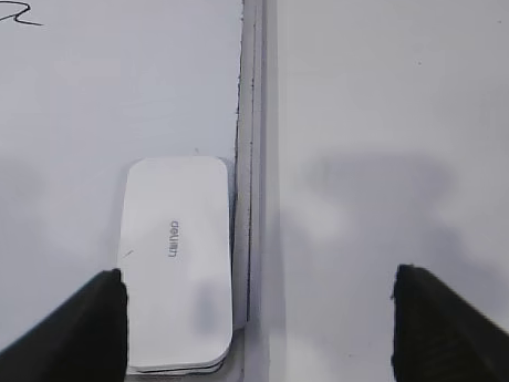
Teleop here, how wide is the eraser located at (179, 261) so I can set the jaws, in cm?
About 6.0 cm.
